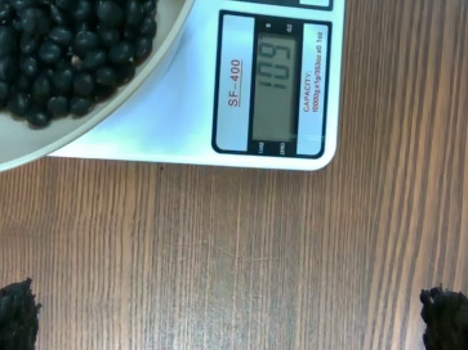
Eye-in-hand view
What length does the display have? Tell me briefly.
Best guess, 0.051 meters.
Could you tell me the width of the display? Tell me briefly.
Roughly 0.019 meters.
